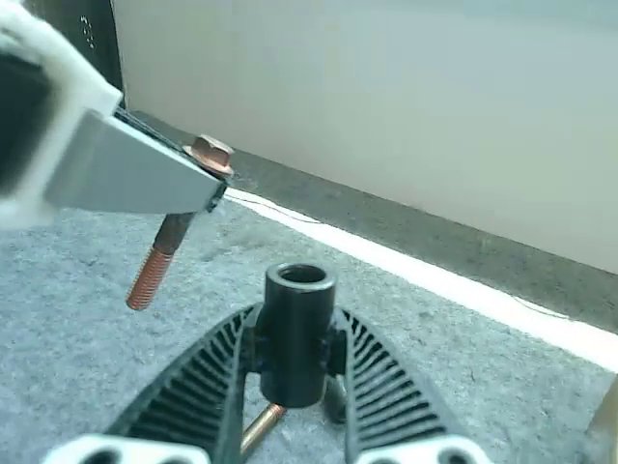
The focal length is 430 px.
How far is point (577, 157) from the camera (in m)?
0.400
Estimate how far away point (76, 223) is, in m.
0.417
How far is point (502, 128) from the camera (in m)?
0.426
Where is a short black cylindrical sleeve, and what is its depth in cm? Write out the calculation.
Pixel: (301, 295)
Edges: (284, 407), (300, 263)
Apparent size = sqrt((300 - 284)**2 + (407 - 263)**2) = 145 px
Actual size ~ 3.8 cm
Distance from the camera = focal length * actual size / apparent size = 430 * 3.8 / 145 = 11.3 cm
